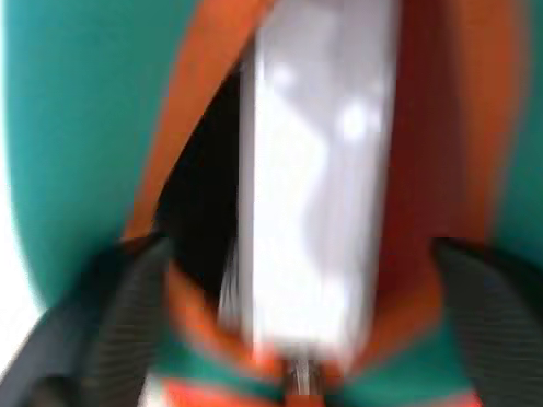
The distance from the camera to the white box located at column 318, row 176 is 3.9 inches.
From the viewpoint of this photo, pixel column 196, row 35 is 2.7 inches away.
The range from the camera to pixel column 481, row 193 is 3.4 inches.
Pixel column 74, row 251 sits 3.2 inches from the camera.
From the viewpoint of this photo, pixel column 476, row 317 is 3.1 inches away.
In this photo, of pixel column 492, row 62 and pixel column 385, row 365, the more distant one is pixel column 385, row 365.
